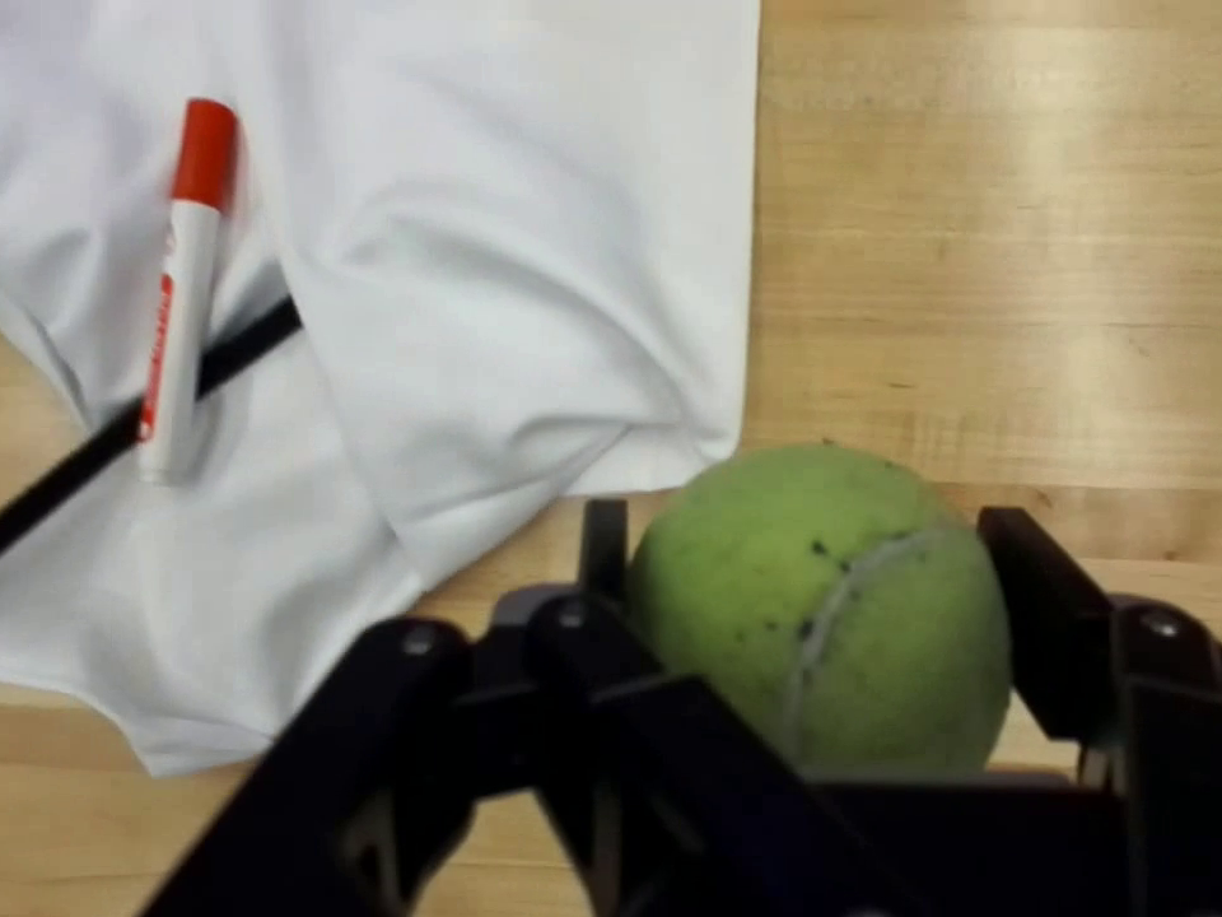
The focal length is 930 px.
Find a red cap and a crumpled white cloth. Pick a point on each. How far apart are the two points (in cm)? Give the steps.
Red cap: at (205, 157), depth: about 33.3 cm
Crumpled white cloth: at (502, 279), depth: about 31.9 cm
Gap across the image: about 11.7 cm
Depth gap = 33.3 - 31.9 = 1.4 cm
Straight-line distance = sqrt(gap across the image^2 + depth gap^2) = sqrt(11.7^2 + 1.4^2) = 11.8 cm
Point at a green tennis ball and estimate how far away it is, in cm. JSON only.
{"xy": [830, 611], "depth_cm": 13.4}
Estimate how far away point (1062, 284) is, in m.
0.330
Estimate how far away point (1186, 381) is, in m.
0.330
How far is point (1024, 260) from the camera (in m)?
0.330
